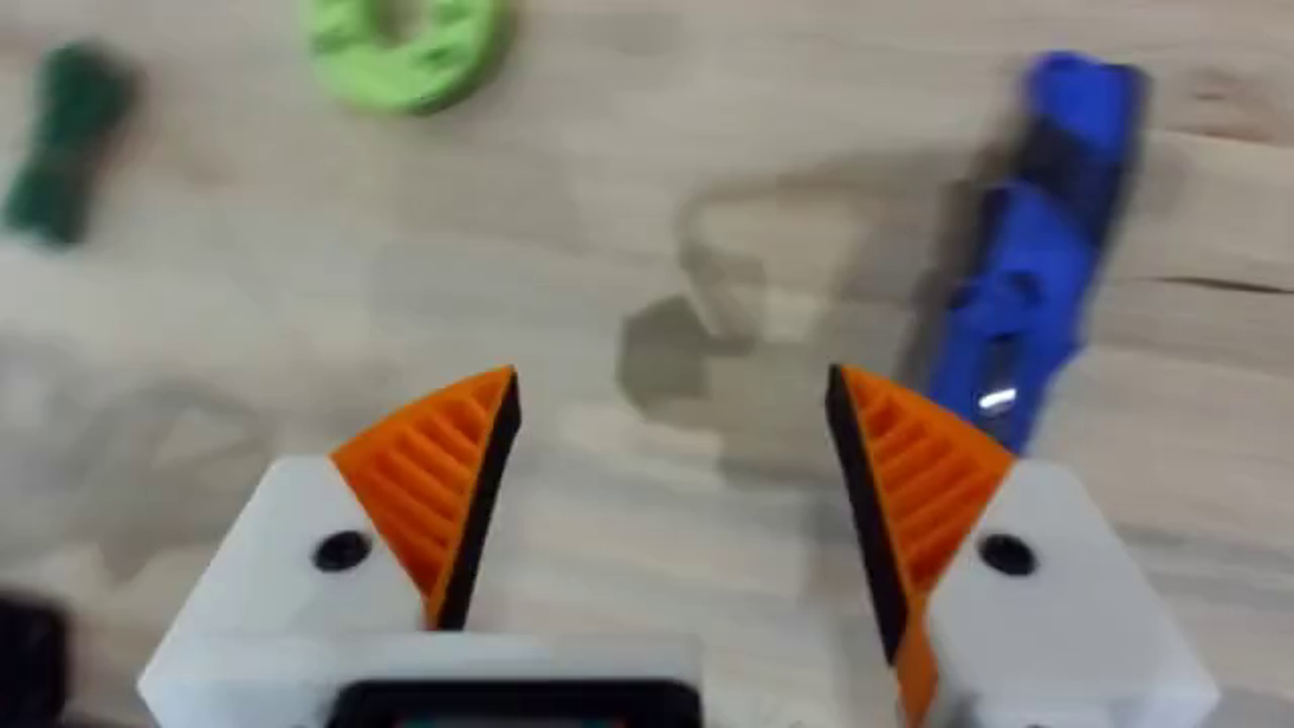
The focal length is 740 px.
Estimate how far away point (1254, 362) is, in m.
0.320
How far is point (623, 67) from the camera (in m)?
0.341
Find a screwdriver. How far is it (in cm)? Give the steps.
Position in the image: (1032, 263)
Edges: (979, 223), (1099, 270)
Span in the image = sqrt((1099 - 979)^2 + (270 - 223)^2) = 129 px
Real span: about 4.9 cm
Distance from the camera = focal length * real span / span in the image = 740 * 4.9 / 129 = 28.1 cm
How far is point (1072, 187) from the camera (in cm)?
28.7
